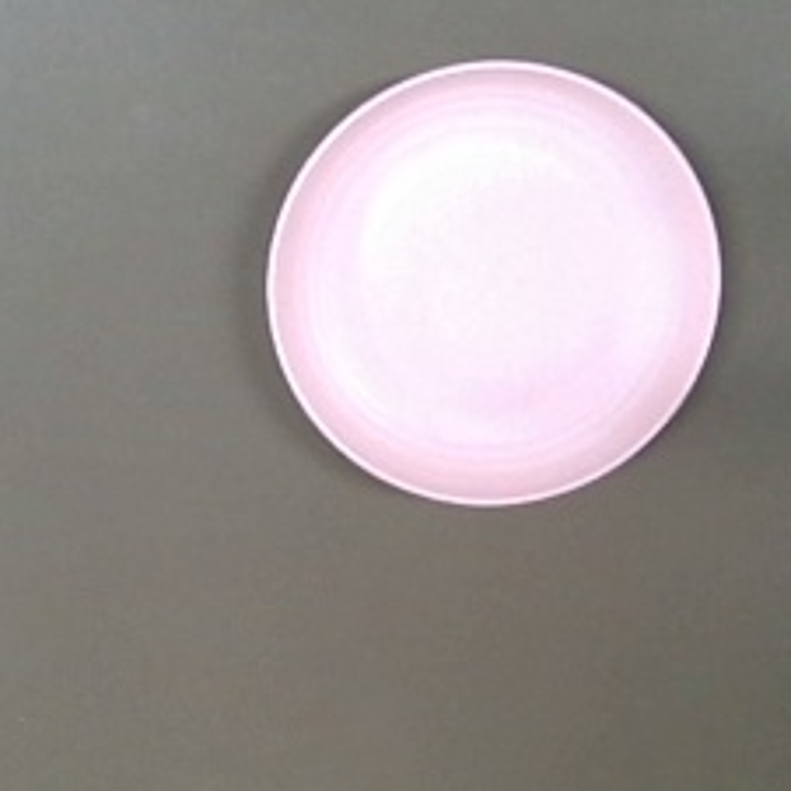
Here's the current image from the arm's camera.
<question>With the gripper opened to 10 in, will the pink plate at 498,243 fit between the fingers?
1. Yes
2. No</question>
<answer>1. Yes</answer>
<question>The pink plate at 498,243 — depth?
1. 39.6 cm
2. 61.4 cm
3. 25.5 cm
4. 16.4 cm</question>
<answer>2. 61.4 cm</answer>
